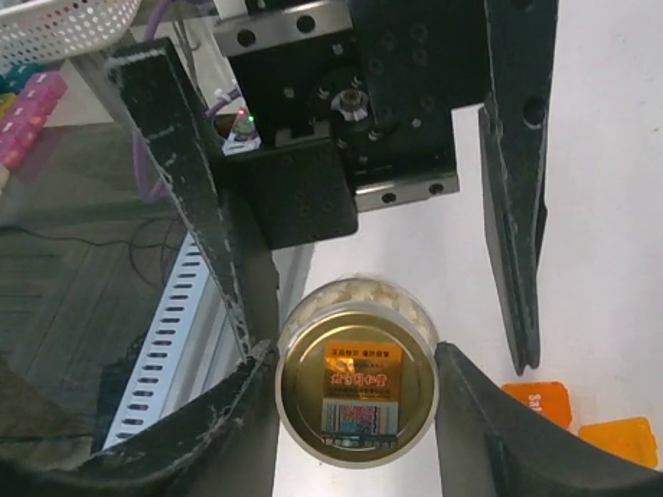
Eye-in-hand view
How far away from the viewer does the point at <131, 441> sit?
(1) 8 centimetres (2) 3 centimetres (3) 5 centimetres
1
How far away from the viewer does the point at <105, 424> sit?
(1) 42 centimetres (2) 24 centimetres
1
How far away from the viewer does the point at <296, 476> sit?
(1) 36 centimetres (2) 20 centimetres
1
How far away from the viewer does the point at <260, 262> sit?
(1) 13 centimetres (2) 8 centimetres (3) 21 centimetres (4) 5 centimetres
3
